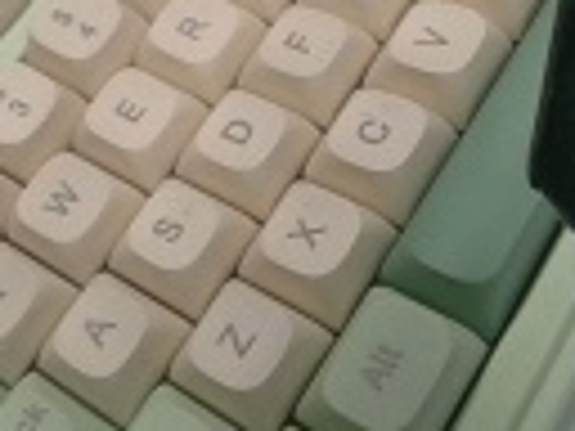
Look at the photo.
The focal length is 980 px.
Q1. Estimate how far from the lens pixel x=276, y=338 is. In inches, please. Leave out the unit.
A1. 5.5

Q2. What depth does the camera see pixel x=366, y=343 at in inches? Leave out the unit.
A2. 5.4

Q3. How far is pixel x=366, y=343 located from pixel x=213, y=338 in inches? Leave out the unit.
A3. 0.8

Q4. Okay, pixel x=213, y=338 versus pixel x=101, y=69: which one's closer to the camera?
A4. pixel x=213, y=338

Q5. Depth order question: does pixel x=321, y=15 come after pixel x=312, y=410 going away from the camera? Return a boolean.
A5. true

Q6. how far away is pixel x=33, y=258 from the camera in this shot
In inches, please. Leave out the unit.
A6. 6.1

